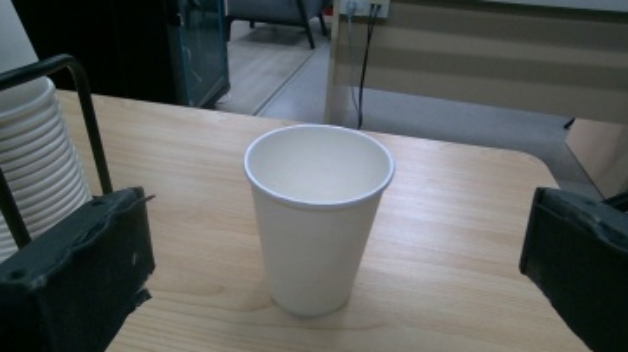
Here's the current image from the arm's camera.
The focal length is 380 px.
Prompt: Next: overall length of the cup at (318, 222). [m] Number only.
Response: 0.10

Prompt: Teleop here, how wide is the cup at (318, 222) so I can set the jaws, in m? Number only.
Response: 0.06

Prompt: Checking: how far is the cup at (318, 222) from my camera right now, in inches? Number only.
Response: 6

